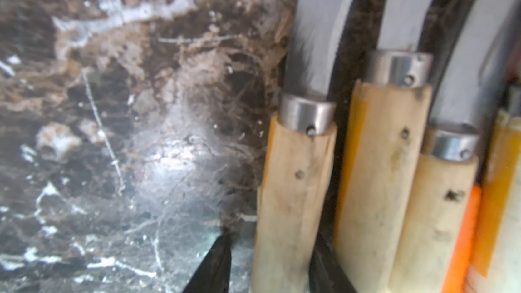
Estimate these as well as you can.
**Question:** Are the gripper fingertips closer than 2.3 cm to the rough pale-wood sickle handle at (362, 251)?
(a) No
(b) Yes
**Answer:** a

